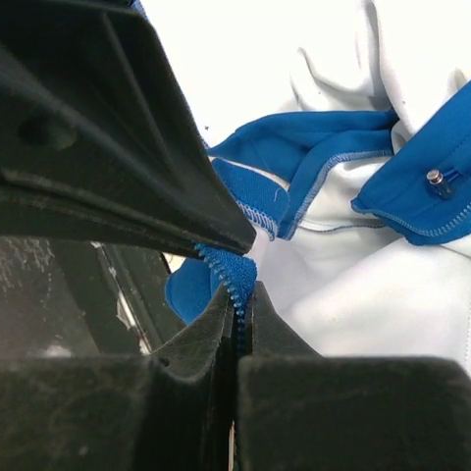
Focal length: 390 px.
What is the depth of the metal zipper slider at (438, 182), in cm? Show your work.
Physical size ≈ 2.1 cm
Opposite edges: (430, 171), (450, 197)
Size in the image = √((450 - 430)² + (197 - 171)²) = 33 px
Distance from the camera = focal length · physical size / size in the image = 390 · 2.1 / 33 = 24.8 cm
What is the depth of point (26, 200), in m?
0.080
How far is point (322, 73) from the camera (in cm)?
29.5
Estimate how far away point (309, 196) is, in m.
0.316
